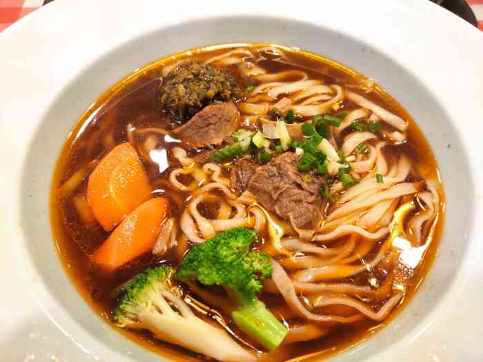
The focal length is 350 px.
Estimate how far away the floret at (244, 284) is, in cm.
15.0
